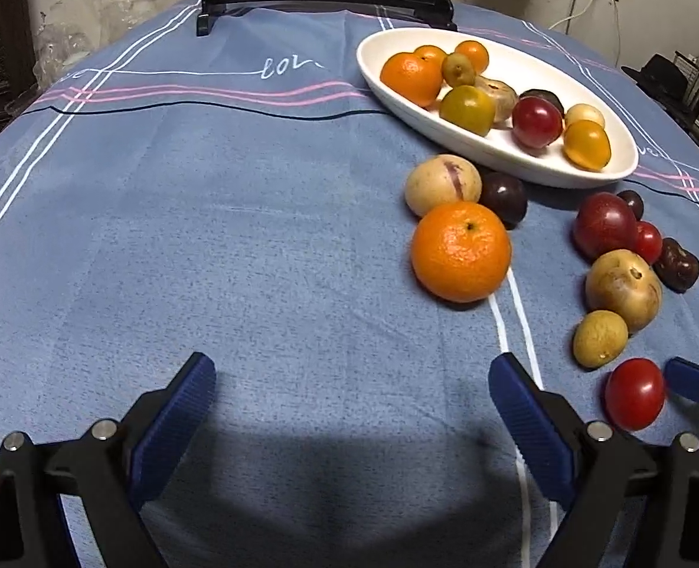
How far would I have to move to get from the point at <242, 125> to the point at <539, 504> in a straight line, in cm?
26.2 centimetres
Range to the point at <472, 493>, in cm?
11.0 centimetres
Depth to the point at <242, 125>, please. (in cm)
21.7 centimetres
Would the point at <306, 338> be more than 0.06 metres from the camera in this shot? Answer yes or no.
yes
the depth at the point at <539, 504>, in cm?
10.6 centimetres
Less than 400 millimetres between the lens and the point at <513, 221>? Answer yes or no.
yes
